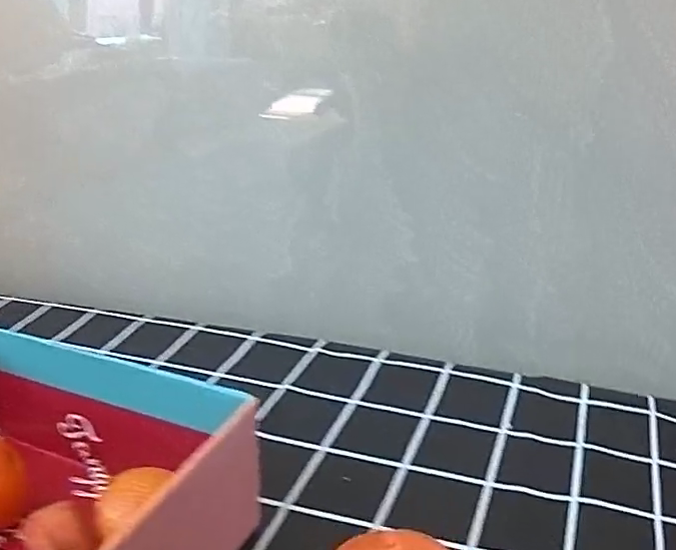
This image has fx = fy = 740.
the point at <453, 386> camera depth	0.40 metres
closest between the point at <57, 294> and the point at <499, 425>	The point at <499, 425>
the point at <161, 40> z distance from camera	0.47 metres
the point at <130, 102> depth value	0.49 metres
